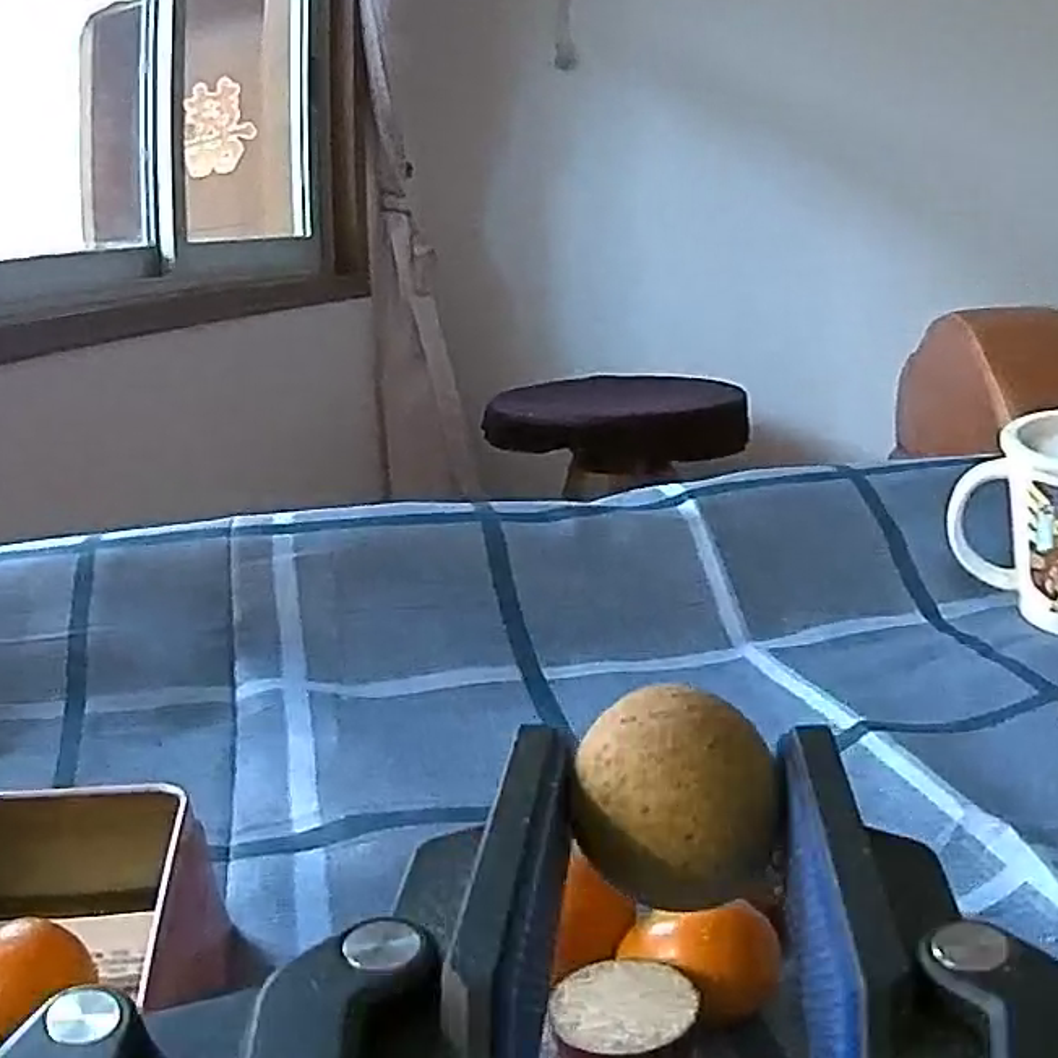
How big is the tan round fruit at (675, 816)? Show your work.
Real span ≈ 2.6 cm
Edges: (675, 685), (675, 909)
Span in pixels = 909 - 685 = 224 px
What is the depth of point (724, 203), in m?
2.53
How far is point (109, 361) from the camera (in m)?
1.51
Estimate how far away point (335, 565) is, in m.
0.45
